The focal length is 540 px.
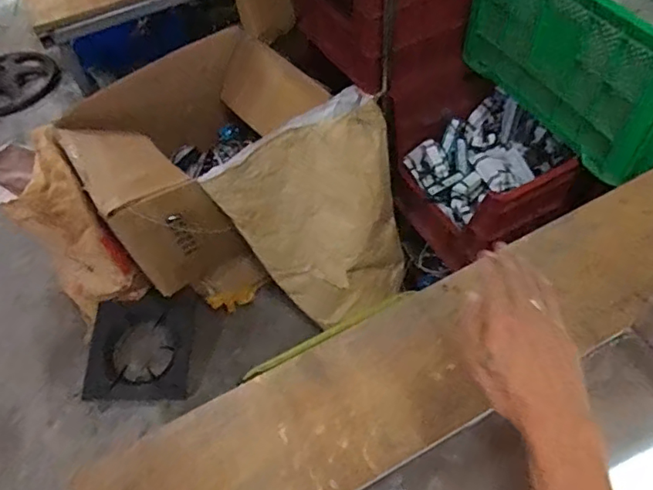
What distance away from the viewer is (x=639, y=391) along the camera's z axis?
469 mm

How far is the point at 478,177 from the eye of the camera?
126.3cm

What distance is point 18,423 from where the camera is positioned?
1.469m

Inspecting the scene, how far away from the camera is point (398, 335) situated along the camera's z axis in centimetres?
74.2

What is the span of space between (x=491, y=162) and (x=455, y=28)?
31.2 cm

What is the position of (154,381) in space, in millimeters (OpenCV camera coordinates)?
(-487, 387, 1529)

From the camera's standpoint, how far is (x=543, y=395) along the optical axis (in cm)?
41.6

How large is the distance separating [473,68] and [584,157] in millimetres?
355

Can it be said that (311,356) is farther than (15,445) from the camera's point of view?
No

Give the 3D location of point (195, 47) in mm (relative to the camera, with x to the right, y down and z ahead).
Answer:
(-348, -525, 1435)

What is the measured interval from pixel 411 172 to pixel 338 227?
0.718 ft

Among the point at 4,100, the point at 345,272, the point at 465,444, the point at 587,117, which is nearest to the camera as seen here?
the point at 465,444

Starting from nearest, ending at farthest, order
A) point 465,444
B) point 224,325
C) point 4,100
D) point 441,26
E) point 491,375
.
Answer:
point 491,375 < point 465,444 < point 441,26 < point 224,325 < point 4,100

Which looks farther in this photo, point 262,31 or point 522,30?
point 262,31

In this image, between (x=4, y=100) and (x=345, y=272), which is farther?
(x=4, y=100)

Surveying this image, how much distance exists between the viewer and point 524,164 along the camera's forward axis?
4.083 ft

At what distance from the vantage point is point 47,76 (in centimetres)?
241.5

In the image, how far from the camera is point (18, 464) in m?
1.402

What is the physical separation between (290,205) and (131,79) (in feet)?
1.807

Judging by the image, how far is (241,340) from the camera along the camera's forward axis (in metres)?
1.584

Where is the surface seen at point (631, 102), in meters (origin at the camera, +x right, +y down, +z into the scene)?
(0.505, -0.236, 0.892)

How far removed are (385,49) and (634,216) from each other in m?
0.595

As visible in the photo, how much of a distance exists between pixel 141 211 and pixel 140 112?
1.392 feet
